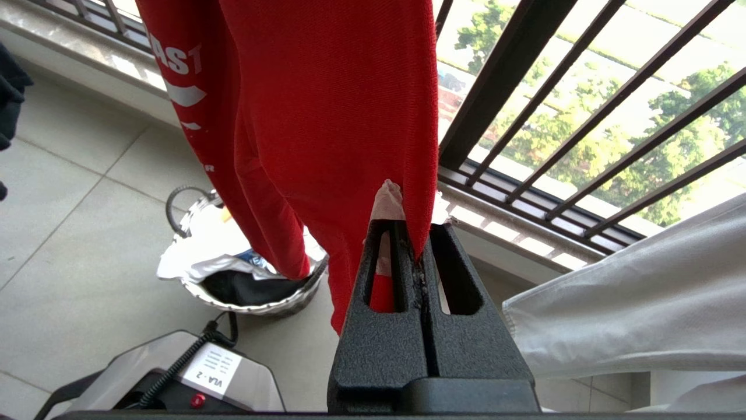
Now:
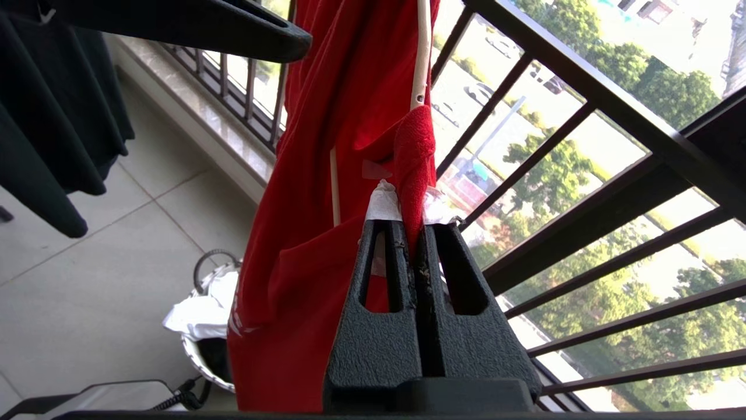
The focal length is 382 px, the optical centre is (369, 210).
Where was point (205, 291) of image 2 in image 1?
[188, 233]
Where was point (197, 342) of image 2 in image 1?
[200, 283]
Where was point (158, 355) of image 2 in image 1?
[174, 316]
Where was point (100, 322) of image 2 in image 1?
[103, 307]
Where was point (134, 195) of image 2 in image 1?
[81, 177]
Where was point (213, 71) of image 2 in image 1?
[98, 9]
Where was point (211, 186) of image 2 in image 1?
[157, 142]
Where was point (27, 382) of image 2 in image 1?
[57, 382]
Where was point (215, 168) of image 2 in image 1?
[154, 122]
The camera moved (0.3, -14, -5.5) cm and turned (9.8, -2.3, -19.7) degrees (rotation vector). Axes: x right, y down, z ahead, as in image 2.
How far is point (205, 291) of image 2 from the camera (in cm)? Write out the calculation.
Match in image 1: (188, 233)
Lens distortion: small
With the camera's turn undone = (188, 233) rotated by (-9.8, 2.3, 19.7) degrees = (196, 237)
Shift in y = 237 - 291 = -54 px
Pixels from centre = 237 - 210 = 27 px
Depth = (focal length * move down - pixels from centre * move ahead) / shift = (382 * (-14) - 27 * (-5.5)) / (-54) = (-5348 - (-148.5)) / (-54) = -5199.5 / (-54) = 96.3 cm
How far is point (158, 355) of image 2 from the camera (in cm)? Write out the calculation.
Match in image 1: (174, 316)
Lens distortion: small
With the camera's turn undone = (174, 316) rotated by (-9.8, 2.3, 19.7) degrees = (148, 312)
Shift in y = 312 - 355 = -43 px
Pixels from centre = 312 - 210 = 102 px
Depth = (focal length * move down - pixels from centre * move ahead) / shift = (382 * (-14) - 102 * (-5.5)) / (-43) = (-5348 - (-561)) / (-43) = -4787 / (-43) = 111.3 cm
